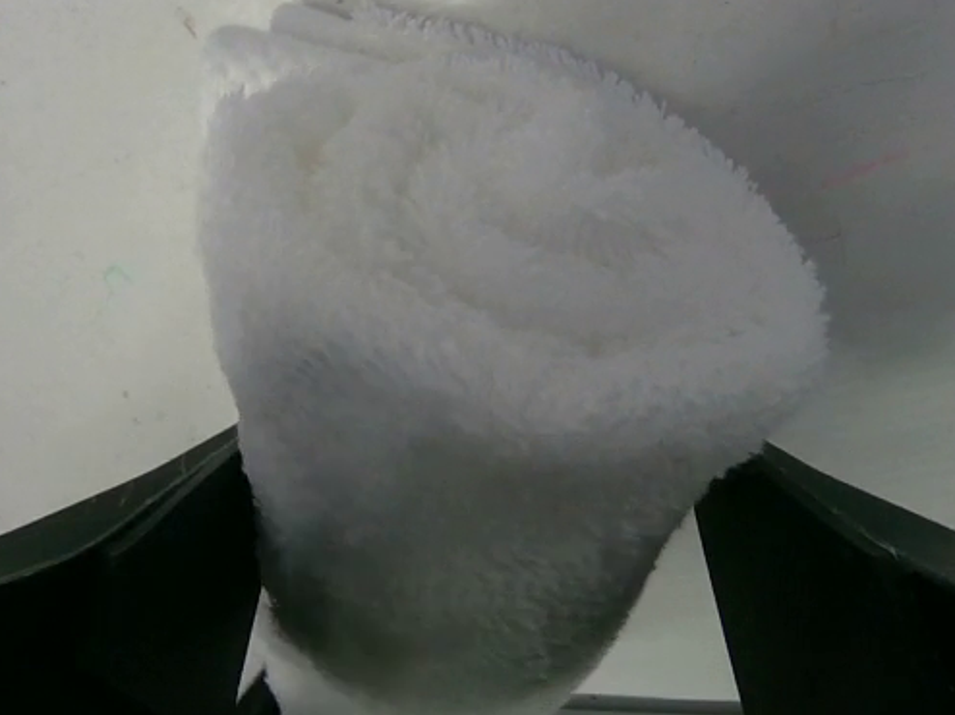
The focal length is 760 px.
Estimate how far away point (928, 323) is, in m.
0.153
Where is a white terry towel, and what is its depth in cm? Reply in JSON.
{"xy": [513, 314], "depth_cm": 11.1}
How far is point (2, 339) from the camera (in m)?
0.315
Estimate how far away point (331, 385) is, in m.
0.106
